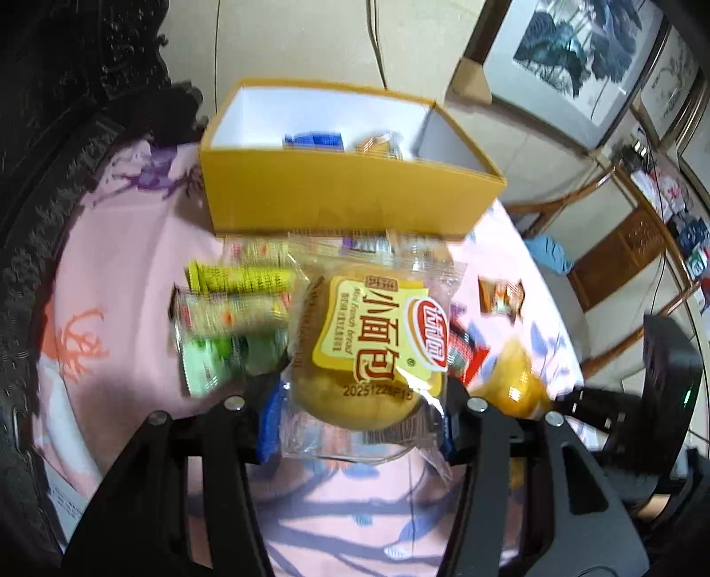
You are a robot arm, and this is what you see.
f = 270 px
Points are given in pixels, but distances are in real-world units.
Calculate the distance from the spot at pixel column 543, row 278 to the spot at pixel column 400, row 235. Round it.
distance from the spot at pixel column 543, row 278 to the spot at pixel column 400, row 235 is roughly 0.74 m

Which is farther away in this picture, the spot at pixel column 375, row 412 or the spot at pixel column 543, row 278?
Of the spot at pixel column 375, row 412 and the spot at pixel column 543, row 278, the more distant from the viewpoint is the spot at pixel column 543, row 278.

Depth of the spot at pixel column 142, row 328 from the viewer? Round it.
From the look of it, the spot at pixel column 142, row 328 is 0.21 m from the camera.

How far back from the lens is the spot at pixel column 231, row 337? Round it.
Relative to the camera, the spot at pixel column 231, row 337 sits at a depth of 0.20 m.

